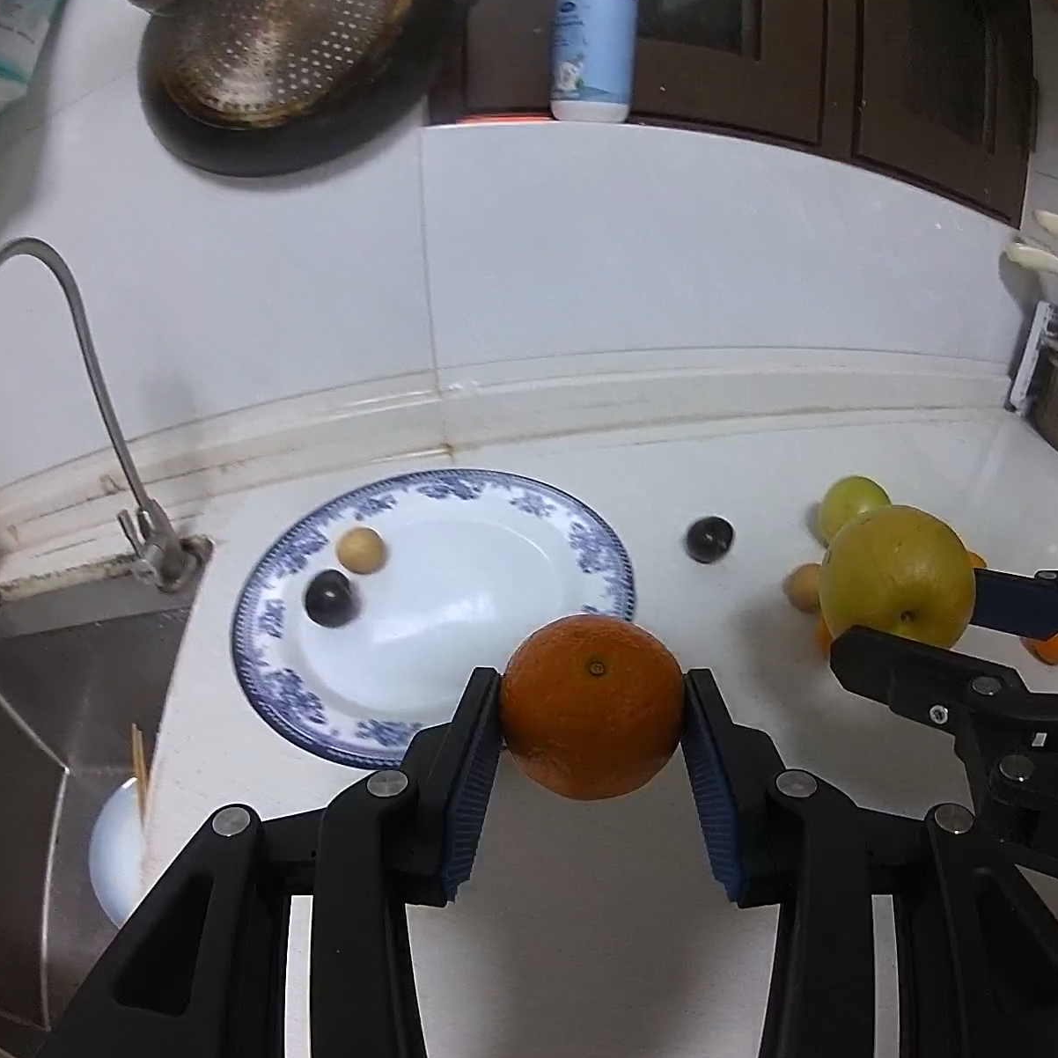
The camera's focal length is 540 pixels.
Which 3D move takes the blue-patterned white plate at (491, 556) to the big orange at (589, 692), stated as camera left/right, up/down and forward/back distances?
1: 5.8 cm to the right; 2.1 cm up; 21.2 cm back
2: 5.8 cm to the right; 2.1 cm down; 21.2 cm back
3: 5.8 cm to the left; 2.1 cm down; 21.2 cm back
4: 5.8 cm to the left; 2.1 cm up; 21.2 cm back
2
The big orange at (589, 692) wider than 2 cm?
1: No
2: Yes
2
